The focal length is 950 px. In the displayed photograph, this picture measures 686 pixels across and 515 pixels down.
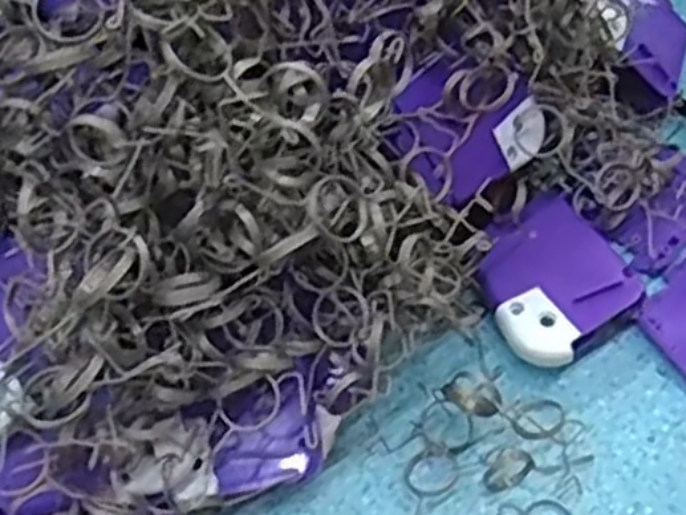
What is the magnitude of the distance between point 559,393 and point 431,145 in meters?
0.102

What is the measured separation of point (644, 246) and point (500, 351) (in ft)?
0.238

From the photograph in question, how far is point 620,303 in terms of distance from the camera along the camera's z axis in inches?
13.19

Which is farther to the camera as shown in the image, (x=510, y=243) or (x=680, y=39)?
(x=680, y=39)

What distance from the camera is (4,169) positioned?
260 millimetres

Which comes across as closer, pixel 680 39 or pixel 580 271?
pixel 580 271

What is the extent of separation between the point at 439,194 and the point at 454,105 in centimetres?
3.0

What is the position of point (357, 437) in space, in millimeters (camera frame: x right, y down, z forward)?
(5, 61, 323)

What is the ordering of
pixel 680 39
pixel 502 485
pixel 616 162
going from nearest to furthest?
pixel 502 485, pixel 616 162, pixel 680 39

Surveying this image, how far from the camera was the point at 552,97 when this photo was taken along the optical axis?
1.100ft

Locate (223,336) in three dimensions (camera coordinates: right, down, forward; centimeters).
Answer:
(-3.5, 2.3, 27.9)

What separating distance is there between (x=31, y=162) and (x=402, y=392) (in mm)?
148

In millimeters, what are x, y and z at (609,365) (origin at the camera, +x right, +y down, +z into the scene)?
(97, 39, 344)

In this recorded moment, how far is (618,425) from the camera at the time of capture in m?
0.330

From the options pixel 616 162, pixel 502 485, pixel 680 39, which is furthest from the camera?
pixel 680 39

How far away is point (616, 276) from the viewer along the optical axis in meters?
0.340

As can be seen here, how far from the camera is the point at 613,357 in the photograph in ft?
1.132

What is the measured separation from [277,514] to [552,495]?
0.091 m

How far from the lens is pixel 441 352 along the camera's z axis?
342 millimetres

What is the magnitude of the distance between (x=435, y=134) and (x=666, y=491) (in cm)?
14.3

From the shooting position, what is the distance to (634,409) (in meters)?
0.334

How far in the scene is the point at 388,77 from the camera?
0.885 feet
